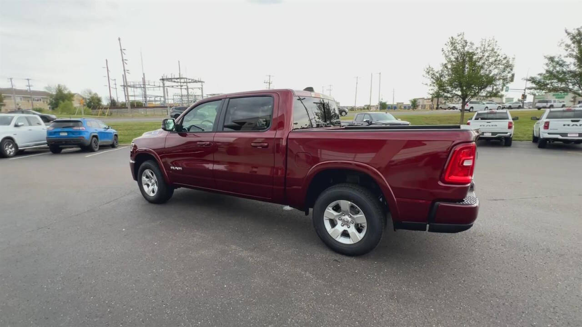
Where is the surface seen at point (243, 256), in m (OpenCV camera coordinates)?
(-0.52, 1.03, 3.28)

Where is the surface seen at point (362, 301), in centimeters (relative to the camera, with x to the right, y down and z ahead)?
(60, 117, 250)

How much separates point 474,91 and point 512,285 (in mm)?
21364

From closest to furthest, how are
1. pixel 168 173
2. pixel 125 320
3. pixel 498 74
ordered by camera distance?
pixel 125 320 → pixel 168 173 → pixel 498 74

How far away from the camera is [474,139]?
8.55 feet

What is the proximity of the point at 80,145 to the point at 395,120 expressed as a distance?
50.0 feet

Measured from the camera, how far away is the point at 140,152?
17.0 feet

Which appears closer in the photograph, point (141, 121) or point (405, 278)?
point (405, 278)

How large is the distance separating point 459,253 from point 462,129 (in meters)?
1.50

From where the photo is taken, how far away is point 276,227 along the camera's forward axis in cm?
412

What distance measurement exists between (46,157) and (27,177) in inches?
178

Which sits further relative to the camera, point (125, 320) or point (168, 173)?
point (168, 173)

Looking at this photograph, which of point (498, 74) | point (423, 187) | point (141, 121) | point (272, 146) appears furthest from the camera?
point (141, 121)

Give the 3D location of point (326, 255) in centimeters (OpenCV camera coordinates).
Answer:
(39, 103, 330)

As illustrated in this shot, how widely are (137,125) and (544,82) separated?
3091cm

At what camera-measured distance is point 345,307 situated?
2438 mm

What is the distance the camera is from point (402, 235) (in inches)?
152

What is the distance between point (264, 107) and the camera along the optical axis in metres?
3.86

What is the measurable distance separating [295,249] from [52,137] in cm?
1280

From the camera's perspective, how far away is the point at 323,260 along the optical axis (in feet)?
10.5

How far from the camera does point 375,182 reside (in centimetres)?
303

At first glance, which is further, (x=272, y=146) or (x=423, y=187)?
(x=272, y=146)

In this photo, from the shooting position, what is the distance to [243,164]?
3.93m
